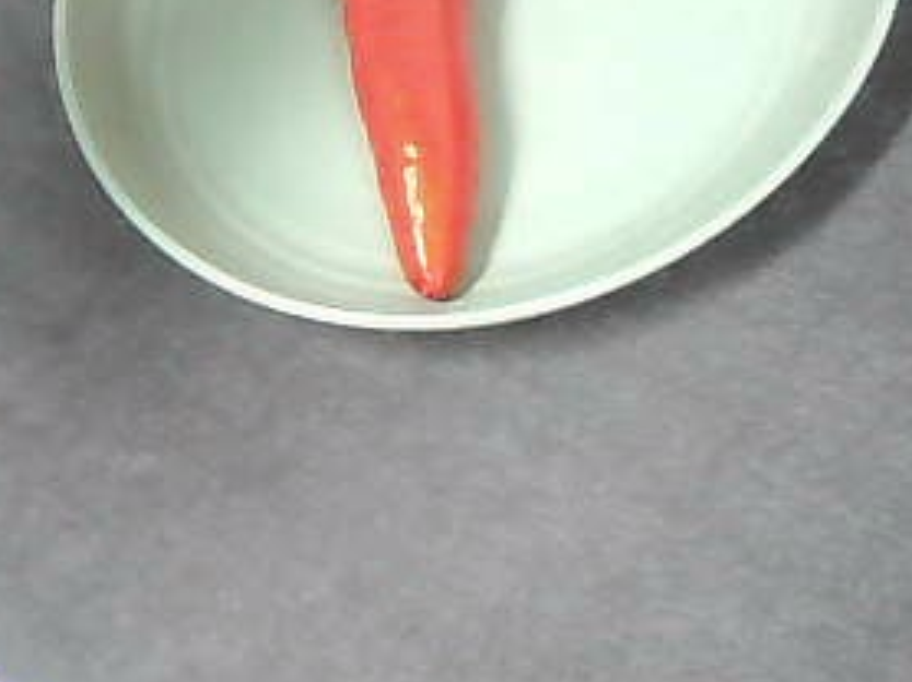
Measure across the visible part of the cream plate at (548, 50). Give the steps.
True size ≈ 18.9 cm
Edge pixels: (57, 50), (877, 50)
Size in pixels = 877 - 57 = 820 px
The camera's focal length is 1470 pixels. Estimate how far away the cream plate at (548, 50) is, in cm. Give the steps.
Depth = focal length × true size / size in pixels = 1470 × 18.9 / 820 = 33.9 cm
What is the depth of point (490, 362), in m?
0.340
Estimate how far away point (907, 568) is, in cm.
30.2
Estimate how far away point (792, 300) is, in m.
0.326
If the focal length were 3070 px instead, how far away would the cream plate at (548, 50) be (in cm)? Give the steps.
Depth = focal length × true size / size in pixels = 3070 × 18.9 / 820 = 70.8 cm
